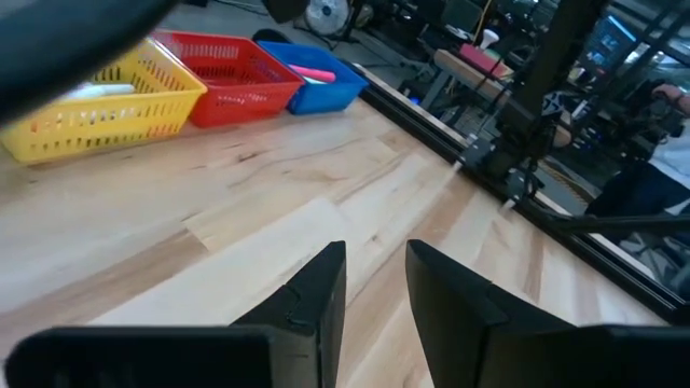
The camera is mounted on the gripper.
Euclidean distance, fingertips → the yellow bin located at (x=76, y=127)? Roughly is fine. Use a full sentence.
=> The Euclidean distance from the gripper fingertips to the yellow bin located at (x=76, y=127) is 26 cm.
